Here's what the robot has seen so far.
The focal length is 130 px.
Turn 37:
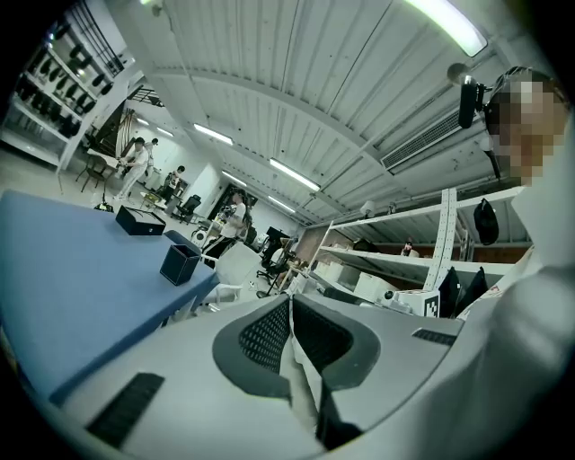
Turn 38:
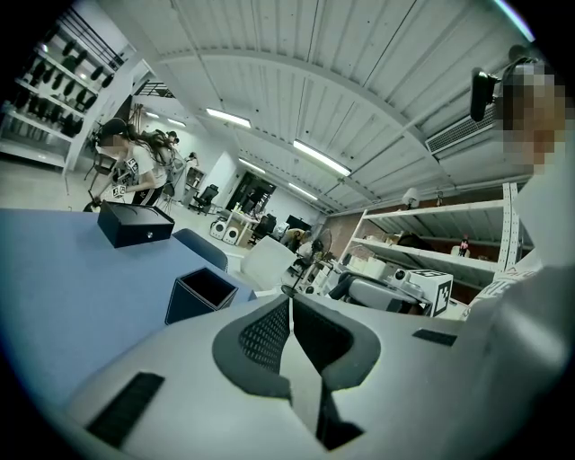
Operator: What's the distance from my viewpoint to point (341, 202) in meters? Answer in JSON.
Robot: {"estimate_m": 4.81}
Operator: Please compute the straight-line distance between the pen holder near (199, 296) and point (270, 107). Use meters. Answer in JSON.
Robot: {"estimate_m": 3.17}
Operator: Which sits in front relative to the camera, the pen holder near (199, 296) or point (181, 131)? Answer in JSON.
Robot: {"estimate": "pen holder near (199, 296)"}
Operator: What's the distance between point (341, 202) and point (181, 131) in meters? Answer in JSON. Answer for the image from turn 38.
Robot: {"estimate_m": 6.50}
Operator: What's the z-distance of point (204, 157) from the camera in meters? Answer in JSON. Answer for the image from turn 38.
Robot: {"estimate_m": 4.02}
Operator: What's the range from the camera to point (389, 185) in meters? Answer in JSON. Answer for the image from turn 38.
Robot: {"estimate_m": 2.47}
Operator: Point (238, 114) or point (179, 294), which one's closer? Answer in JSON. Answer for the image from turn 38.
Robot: {"estimate": "point (179, 294)"}
